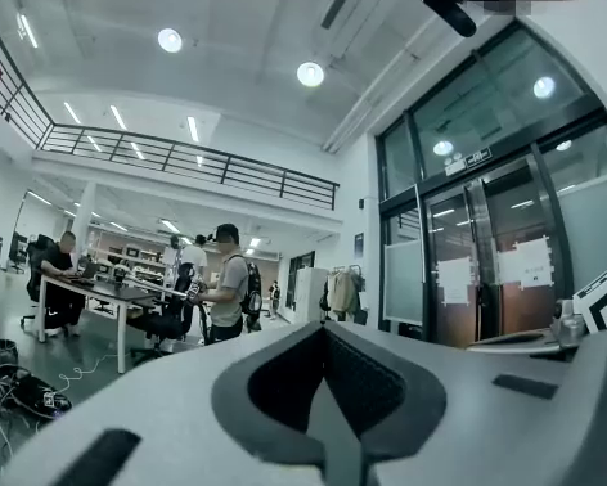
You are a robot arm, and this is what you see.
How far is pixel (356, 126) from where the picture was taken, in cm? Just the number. 397.9
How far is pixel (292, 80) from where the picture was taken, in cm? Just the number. 352.8
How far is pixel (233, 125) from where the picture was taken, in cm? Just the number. 430.8
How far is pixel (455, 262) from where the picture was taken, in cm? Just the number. 202.6
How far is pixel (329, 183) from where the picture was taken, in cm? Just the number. 472.1
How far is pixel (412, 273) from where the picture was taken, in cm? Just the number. 272.7
